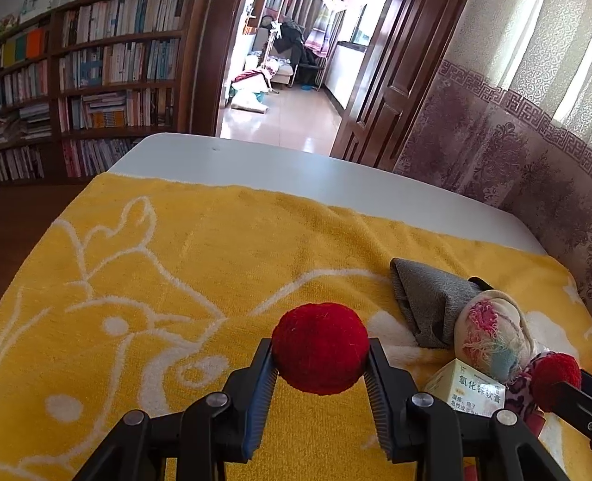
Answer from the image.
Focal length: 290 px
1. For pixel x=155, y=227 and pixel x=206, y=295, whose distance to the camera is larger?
Pixel x=155, y=227.
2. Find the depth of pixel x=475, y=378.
12.7 centimeters.
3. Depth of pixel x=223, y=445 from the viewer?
5.8 centimeters.
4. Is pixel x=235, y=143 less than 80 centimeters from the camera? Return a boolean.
True
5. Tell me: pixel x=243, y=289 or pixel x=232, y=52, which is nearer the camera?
Pixel x=243, y=289.
